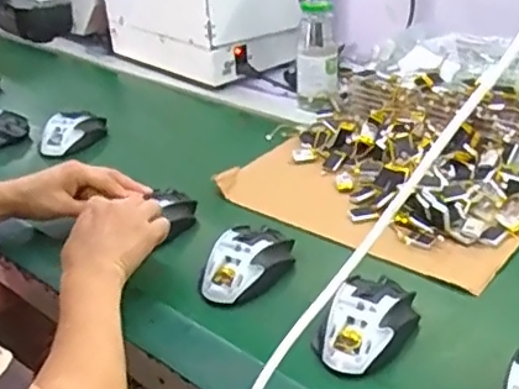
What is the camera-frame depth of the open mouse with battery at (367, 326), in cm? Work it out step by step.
Opposite edges: (319, 325), (419, 324)
Real span across the view: about 8.8 cm
Span in the image = sqrt((419 - 319)^2 + (325 - 324)^2) = 100 px
Focal length: about 690 px
Depth = focal length * real span / span in the image = 690 * 8.8 / 100 = 60.7 cm
